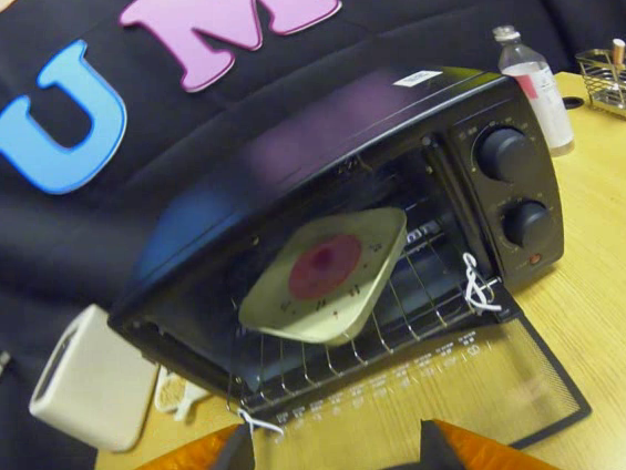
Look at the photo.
What's the distance to the spot at (x=479, y=55) from the camera position, in cm? Answer: 66.1 centimeters
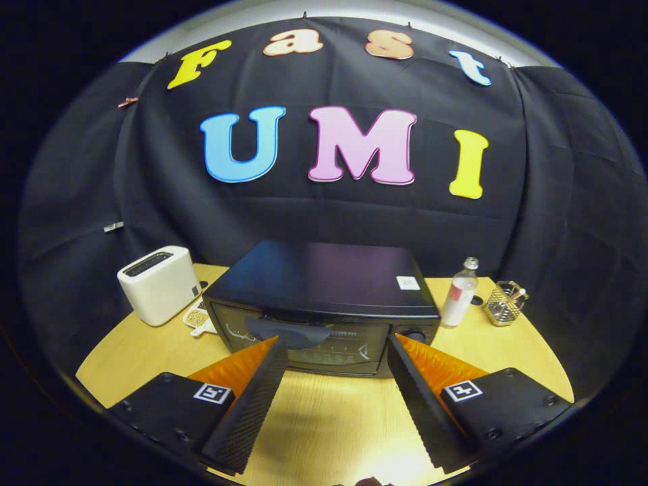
What's the distance to the plain white toaster near (x=159, y=283) from the camera position, in cm? Answer: 41.9 centimeters
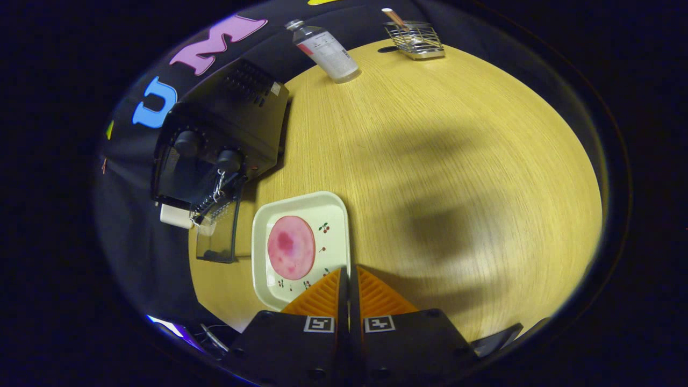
What's the distance to the round wooden table near (x=430, y=161) from the camera position, in cm? Answer: 14.6 centimeters
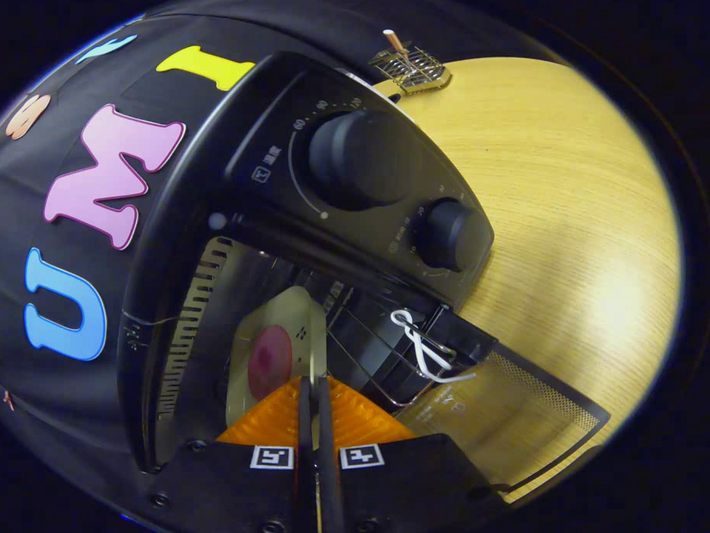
What's the distance to the spot at (x=503, y=363) from the camera position, in cm? Answer: 13.3 centimeters
